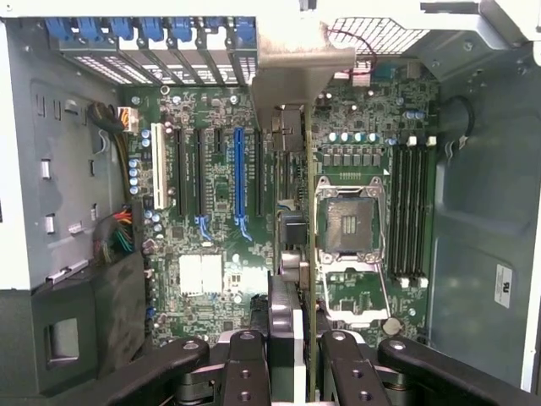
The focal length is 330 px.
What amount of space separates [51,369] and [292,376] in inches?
7.78

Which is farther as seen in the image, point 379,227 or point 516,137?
point 379,227

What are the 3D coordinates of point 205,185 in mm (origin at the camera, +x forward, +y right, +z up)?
(347, -67, 22)

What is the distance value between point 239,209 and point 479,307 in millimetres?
233

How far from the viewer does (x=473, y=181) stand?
284 mm

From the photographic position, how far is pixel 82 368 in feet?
0.780

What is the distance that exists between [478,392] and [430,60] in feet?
0.900

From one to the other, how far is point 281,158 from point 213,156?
0.229 feet

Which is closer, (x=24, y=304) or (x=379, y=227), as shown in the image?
(x=24, y=304)

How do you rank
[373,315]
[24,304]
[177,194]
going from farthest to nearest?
1. [177,194]
2. [373,315]
3. [24,304]

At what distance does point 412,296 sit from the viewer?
0.365 m

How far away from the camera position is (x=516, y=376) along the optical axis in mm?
224

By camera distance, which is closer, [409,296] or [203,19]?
[203,19]

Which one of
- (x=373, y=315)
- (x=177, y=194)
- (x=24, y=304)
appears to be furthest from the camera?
(x=177, y=194)

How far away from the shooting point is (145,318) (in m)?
0.363

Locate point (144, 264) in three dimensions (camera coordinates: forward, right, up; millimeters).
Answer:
(356, -134, -62)

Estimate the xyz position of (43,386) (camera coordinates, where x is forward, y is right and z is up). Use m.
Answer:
(0.220, -0.151, -0.120)

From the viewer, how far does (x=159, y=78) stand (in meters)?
0.308

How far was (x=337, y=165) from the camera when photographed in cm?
34.6

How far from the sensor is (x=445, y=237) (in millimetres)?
332

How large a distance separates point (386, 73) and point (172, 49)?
8.36 inches

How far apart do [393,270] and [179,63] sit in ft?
0.955

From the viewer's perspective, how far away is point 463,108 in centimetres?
29.9
